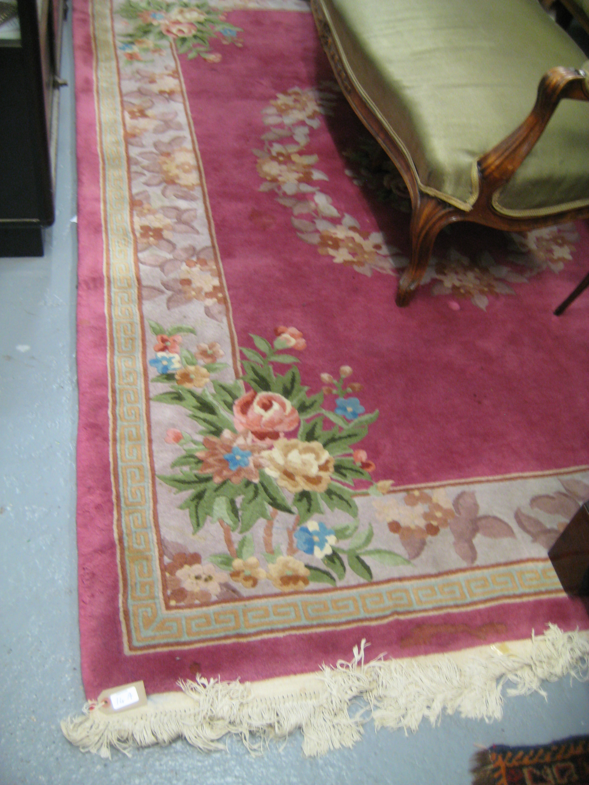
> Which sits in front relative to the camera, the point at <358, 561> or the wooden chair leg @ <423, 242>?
The point at <358, 561>.
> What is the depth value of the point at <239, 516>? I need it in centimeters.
197.7 centimeters.
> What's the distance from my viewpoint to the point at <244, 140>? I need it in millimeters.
2802 millimeters.
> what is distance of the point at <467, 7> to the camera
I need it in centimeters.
259.2 centimeters.
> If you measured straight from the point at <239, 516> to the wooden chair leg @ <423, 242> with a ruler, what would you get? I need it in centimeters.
81.2 centimeters.
